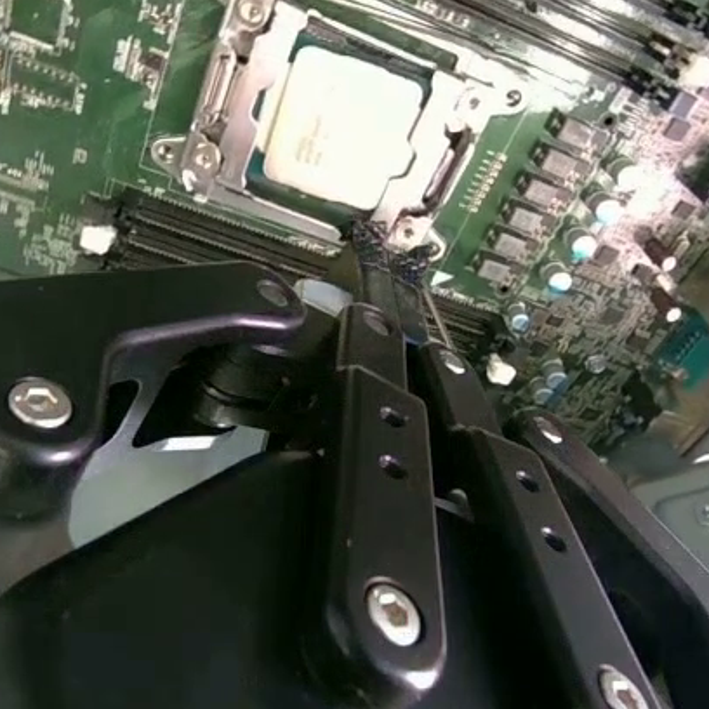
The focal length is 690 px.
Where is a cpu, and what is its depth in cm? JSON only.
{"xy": [339, 119], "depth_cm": 20.4}
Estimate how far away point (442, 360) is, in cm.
12.4
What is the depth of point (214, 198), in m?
0.225
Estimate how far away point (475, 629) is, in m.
0.074
